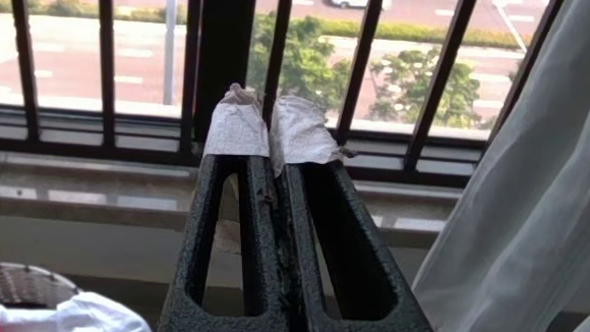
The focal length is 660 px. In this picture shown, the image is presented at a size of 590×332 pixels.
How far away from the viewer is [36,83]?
1.018 metres

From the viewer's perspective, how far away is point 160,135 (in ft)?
3.688

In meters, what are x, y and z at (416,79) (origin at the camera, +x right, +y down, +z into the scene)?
(0.192, -0.140, 1.099)

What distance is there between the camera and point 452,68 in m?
1.037

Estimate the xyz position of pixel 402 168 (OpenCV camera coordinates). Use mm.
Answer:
(177, 2, 1156)

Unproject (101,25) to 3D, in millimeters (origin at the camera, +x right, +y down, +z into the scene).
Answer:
(-286, -207, 948)

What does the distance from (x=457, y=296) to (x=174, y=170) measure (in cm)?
54.3

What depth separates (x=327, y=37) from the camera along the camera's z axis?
103.9 centimetres

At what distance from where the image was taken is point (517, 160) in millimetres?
679

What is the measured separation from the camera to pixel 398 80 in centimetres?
109.7

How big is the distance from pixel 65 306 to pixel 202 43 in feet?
1.434

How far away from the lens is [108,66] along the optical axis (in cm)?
99.6

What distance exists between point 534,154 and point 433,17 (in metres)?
0.404

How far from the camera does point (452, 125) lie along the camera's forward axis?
3.842ft

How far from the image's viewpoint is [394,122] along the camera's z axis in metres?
1.167
